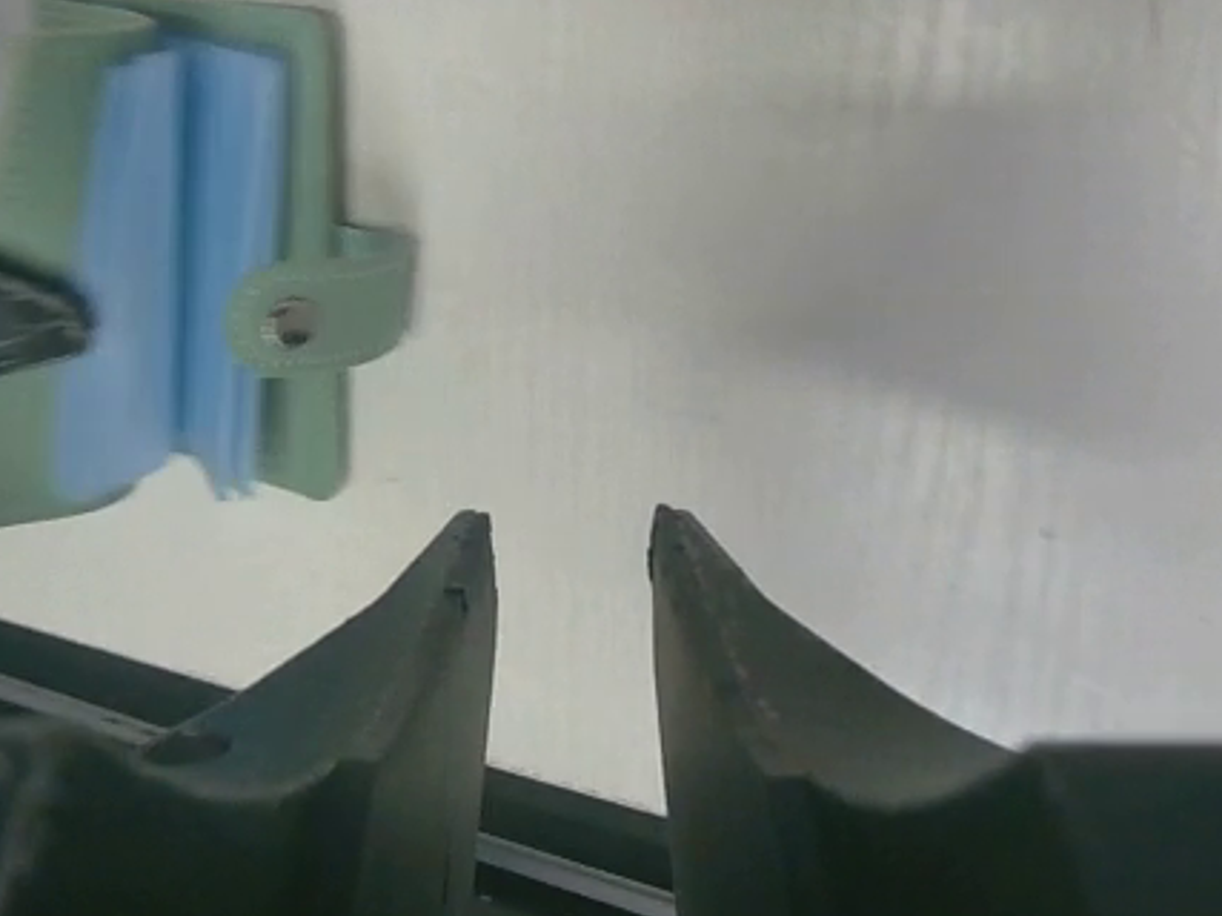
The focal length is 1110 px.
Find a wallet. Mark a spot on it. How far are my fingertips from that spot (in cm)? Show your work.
Where the fingertips would meet: at (580, 523), depth ≈ 14.9 cm
Wallet: at (170, 135), depth ≈ 22.3 cm
Forward = object depth - fingertip depth = 22.3 - 14.9 = 7.4 cm
Right of the fingertips ≈ -8.4 cm
Down from the fingertips ≈ -6.9 cm
Straight-line distance = √(forward² + right² + down²) = √(7.4² + (-8.4)² + (-6.9)²) = 13.2 cm
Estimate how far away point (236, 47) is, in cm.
22.5
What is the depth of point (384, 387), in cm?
24.1
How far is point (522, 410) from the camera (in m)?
0.23
